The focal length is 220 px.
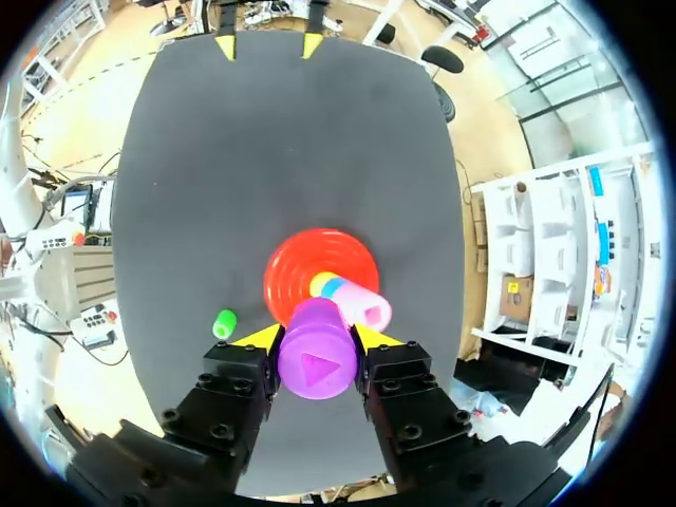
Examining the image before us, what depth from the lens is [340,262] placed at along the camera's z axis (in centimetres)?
31.9

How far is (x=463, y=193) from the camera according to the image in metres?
1.38

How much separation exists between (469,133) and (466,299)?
4.481 ft

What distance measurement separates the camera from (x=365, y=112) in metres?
0.36

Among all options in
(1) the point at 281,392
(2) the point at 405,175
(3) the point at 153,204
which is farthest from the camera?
(2) the point at 405,175

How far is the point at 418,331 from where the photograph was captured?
14.88 inches

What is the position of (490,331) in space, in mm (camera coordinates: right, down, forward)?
(1238, 632, 1249)

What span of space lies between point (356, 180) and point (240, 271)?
0.23 meters

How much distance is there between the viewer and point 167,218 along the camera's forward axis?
0.900ft

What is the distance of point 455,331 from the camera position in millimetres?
404

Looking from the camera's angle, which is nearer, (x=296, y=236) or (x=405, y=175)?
(x=296, y=236)

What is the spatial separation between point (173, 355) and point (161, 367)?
0.04m

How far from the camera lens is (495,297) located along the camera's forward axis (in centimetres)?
125.0

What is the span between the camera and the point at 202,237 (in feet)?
0.95

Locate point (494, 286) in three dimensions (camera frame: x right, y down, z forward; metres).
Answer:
(1.216, 0.286, 1.248)

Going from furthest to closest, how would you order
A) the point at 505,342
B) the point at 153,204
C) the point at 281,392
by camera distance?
1. the point at 505,342
2. the point at 281,392
3. the point at 153,204

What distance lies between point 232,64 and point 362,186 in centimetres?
35.0

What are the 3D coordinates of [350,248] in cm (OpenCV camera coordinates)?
(3.6, 0.3, 32.4)

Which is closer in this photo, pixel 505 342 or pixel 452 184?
pixel 452 184

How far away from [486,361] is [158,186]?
205.1 centimetres

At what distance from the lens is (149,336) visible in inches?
10.19

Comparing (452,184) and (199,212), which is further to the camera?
(452,184)

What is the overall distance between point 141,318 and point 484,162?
2.22 m
